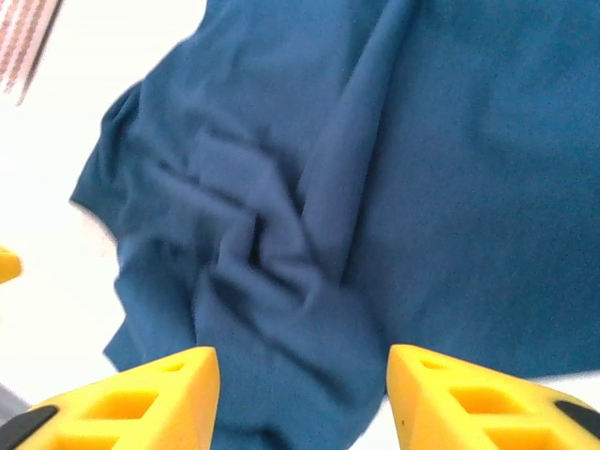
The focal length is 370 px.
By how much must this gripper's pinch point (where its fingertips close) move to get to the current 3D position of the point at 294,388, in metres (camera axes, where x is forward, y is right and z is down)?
(0.110, -0.002, 0.054)

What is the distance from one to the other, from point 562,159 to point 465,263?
66 mm

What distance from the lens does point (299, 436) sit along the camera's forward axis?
20.4 cm

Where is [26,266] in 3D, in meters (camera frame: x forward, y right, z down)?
(0.390, -0.288, 0.043)

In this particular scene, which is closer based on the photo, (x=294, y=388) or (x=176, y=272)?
(x=294, y=388)

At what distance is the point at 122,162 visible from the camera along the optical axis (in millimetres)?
332

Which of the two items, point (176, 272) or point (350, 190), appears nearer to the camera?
point (350, 190)

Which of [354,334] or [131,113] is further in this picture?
[131,113]

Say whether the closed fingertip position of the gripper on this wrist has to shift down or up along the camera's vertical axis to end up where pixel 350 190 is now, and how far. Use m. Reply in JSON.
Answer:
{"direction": "up", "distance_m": 0.056}

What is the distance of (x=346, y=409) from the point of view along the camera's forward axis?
0.632 ft

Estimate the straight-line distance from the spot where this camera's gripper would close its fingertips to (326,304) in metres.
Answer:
0.11

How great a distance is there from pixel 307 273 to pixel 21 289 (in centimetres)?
34.5

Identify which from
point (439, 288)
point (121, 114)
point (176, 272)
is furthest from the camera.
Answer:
point (121, 114)

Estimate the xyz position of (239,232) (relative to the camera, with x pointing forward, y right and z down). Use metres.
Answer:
(0.250, -0.038, 0.004)

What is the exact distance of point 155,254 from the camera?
0.925 feet

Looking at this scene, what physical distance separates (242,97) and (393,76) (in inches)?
4.22

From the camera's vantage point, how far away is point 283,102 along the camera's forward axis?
25.6cm

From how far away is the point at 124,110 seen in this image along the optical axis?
0.33 meters

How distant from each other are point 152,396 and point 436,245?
0.16m

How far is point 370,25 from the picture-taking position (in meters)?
0.23

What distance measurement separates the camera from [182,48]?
297mm

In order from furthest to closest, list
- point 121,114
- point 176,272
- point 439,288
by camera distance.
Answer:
1. point 121,114
2. point 176,272
3. point 439,288

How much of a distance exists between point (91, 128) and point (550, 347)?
16.77 inches

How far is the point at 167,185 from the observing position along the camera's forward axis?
0.30 meters

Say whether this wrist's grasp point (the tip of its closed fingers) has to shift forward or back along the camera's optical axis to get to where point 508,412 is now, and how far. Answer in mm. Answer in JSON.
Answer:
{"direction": "back", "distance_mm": 27}

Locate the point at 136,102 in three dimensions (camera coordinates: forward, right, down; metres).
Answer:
(0.329, -0.143, -0.111)

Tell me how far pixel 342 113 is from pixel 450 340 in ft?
0.46
